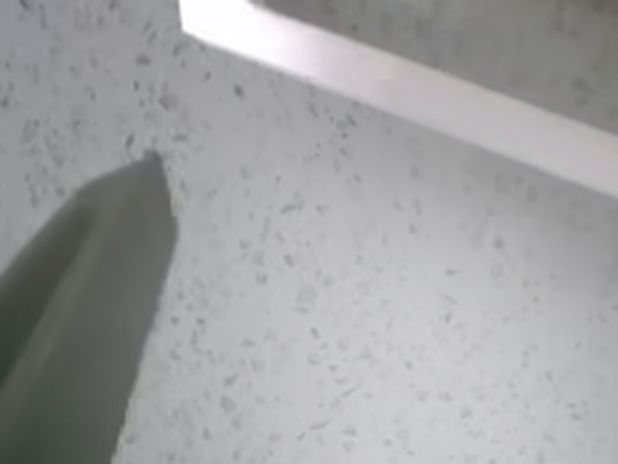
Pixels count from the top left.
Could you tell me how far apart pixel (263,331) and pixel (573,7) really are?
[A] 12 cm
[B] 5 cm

[A]

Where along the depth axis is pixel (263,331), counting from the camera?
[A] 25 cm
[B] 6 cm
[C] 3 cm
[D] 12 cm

[A]

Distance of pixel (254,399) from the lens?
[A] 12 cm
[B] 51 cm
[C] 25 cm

[C]

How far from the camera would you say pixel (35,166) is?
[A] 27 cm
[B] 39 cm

[A]

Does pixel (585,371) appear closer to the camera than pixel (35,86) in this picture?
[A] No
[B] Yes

[B]

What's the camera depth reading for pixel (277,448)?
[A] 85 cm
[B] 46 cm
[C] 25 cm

[C]

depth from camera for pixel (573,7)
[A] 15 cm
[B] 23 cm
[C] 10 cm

[B]

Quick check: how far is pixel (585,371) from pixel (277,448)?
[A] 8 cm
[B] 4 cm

[A]

